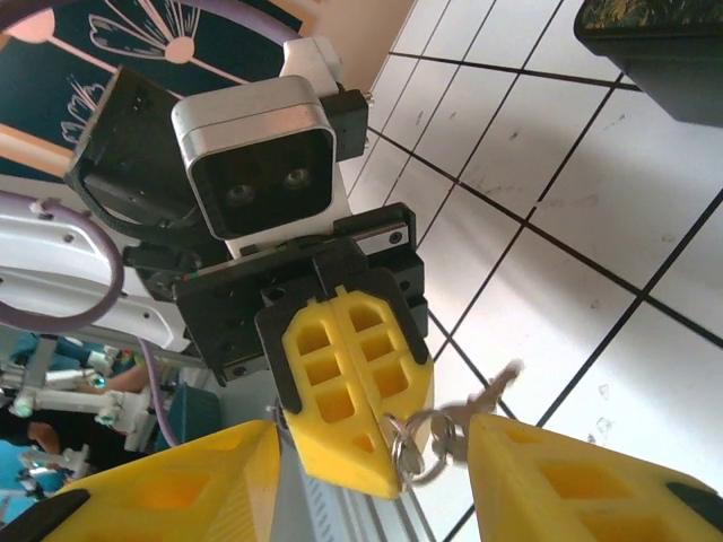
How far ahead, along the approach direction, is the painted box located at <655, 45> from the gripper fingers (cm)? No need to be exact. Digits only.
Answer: 12
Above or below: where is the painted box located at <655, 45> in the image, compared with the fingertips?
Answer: above
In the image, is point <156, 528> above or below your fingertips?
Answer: below
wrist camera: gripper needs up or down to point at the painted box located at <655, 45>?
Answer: up
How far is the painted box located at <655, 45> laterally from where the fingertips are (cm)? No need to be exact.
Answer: right: 11
